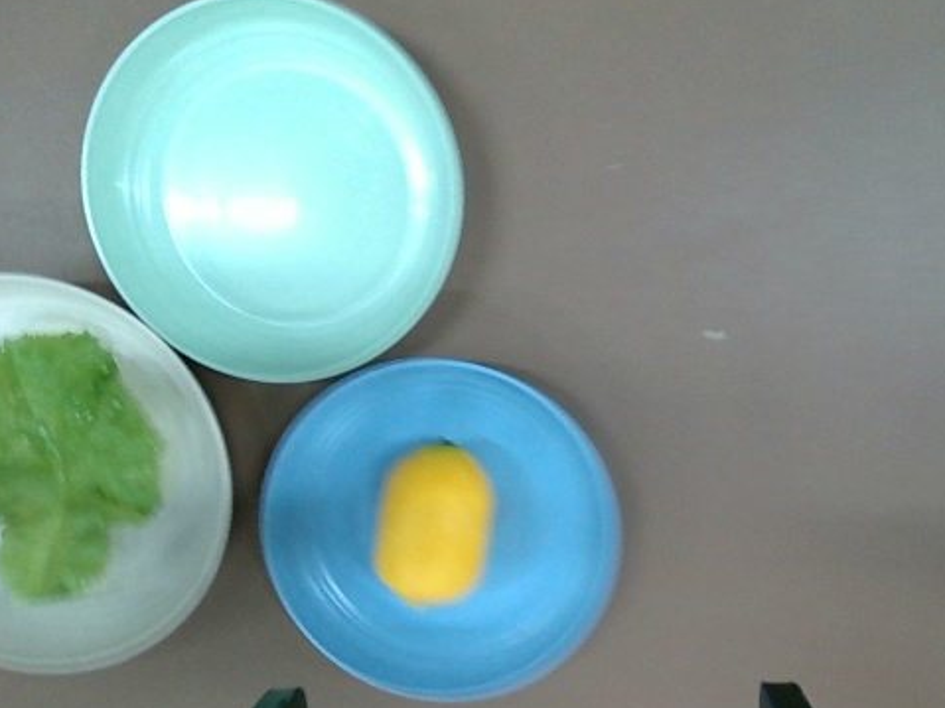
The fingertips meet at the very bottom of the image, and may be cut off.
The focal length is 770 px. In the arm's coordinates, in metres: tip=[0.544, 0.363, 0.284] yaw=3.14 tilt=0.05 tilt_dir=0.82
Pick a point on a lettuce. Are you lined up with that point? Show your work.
Lettuce: at (56, 452)
Going straight down, the gripper lands at: (576, 456)
Error right in the image ≈ -0.269 m
Error up in the image ≈ 0.012 m
Image right, in the arm's axes = (cos(yaw), sin(yaw)) = (cos(3.14), sin(3.14)) = (-1.000, 0.002)
Image up, in the arm's axes = (-sin(yaw), cos(yaw)) = (-0.002, -1.000)
Move = error right · image right + error up · image up = -0.269 · (-1.000, 0.002) + 0.012 · (-0.002, -1.000) = (0.269, -0.013) m
Target = tip + move = (0.544, 0.363) + (0.269, -0.013) = (0.813, 0.350) m
Length of the move = √(0.269² + (-0.013)²) = 0.269 m
Lined up (within 0.02 m)? 0.269 ≥ 0.02, so no
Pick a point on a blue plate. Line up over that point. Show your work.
Blue plate: at (482, 645)
Going straight down, the gripper lands at: (576, 456)
Error right in the image ≈ -0.057 m
Error up in the image ≈ -0.114 m
Image right, in the arm's axes = (cos(yaw), sin(yaw)) = (cos(3.14), sin(3.14)) = (-1.000, 0.002)
Image up, in the arm's axes = (-sin(yaw), cos(yaw)) = (-0.002, -1.000)
Move = error right · image right + error up · image up = -0.057 · (-1.000, 0.002) + (-0.114) · (-0.002, -1.000) = (0.057, 0.114) m
Target = tip + move = (0.544, 0.363) + (0.057, 0.114) = (0.601, 0.477) m
Length of the move = √(0.057² + 0.114²) = 0.127 m
Already lined up (within 0.02 m)? 0.127 ≥ 0.02, so no
